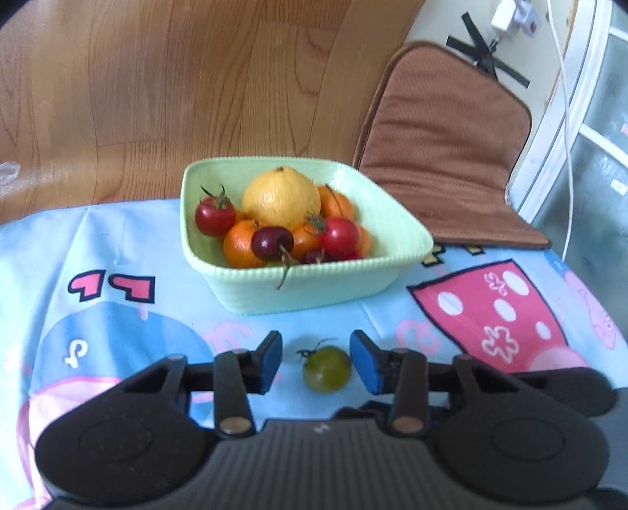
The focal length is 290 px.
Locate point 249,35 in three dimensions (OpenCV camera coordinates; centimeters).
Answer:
(-7.2, -23.6, 21.8)

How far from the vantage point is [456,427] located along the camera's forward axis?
0.175 feet

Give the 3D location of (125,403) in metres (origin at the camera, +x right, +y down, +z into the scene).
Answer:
(-0.052, 0.035, 0.058)

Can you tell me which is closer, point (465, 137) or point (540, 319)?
point (540, 319)

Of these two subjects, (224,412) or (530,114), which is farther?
(530,114)

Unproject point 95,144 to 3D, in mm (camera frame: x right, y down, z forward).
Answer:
(-259, -143, 237)

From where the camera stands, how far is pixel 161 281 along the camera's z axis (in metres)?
0.189

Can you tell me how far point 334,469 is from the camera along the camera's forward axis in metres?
0.044

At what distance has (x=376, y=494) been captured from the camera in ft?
0.126

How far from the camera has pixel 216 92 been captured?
259mm

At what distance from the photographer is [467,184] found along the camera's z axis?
1.494 ft

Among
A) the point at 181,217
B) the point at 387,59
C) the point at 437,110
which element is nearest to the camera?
the point at 181,217

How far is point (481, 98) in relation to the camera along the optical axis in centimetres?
34.2

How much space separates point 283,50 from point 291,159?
0.127m

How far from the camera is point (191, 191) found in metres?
0.216

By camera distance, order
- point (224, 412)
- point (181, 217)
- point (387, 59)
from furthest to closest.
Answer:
point (387, 59), point (181, 217), point (224, 412)

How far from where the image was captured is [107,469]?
3.6 centimetres

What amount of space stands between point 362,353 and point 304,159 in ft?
0.735

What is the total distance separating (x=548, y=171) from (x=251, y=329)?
2.108ft

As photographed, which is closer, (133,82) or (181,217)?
(181,217)

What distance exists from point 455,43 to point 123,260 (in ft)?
1.555

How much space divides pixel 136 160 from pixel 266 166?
0.160m

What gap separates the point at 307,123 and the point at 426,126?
168 mm
